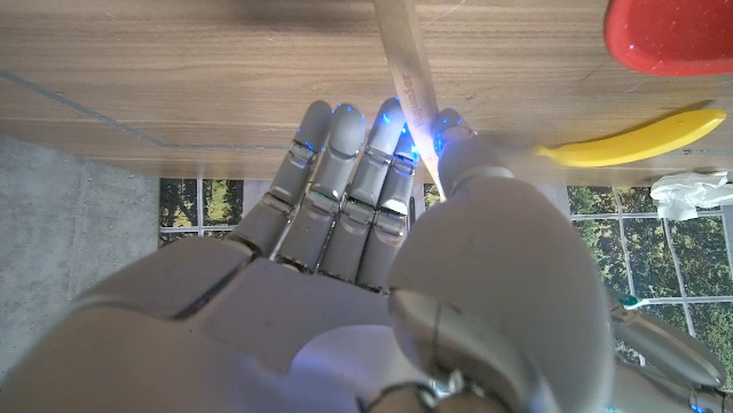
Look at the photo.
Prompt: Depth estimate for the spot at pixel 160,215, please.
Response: 26.8in.

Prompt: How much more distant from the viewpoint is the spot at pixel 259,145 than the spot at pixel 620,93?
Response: 6.4in farther.

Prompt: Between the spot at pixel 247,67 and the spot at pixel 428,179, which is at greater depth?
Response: It would be the spot at pixel 428,179.

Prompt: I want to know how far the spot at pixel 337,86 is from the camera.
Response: Around 9.8in.

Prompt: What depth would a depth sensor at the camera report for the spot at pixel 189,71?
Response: The camera is 9.1in from the spot at pixel 189,71.

